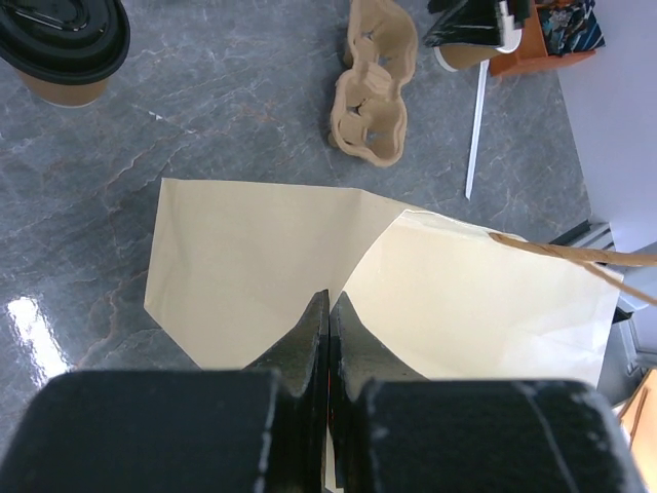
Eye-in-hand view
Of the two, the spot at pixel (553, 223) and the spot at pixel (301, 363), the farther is the spot at pixel (553, 223).
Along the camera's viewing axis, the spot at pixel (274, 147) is 45 centimetres out.
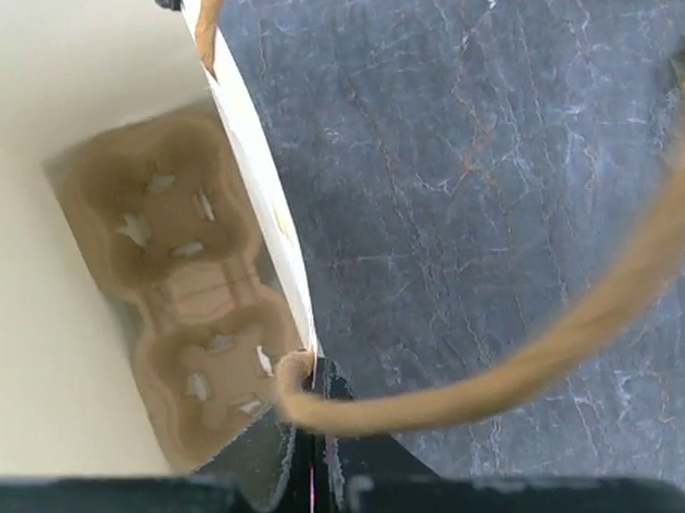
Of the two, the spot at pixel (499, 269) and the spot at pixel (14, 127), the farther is the spot at pixel (499, 269).
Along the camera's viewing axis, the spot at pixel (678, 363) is 39 centimetres out.
